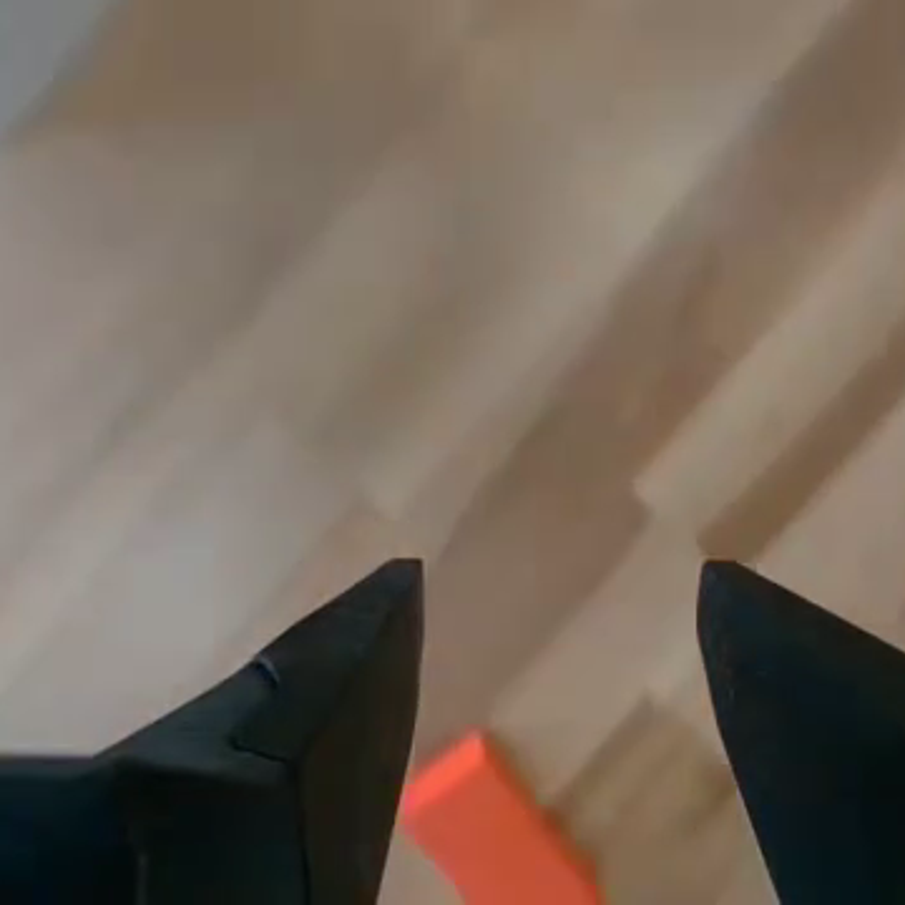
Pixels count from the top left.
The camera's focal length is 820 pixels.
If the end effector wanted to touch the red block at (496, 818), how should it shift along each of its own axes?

left 1.1 centimetres, then down 10.9 centimetres, then forward 7.5 centimetres

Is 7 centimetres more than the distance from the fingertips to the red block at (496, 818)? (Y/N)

N

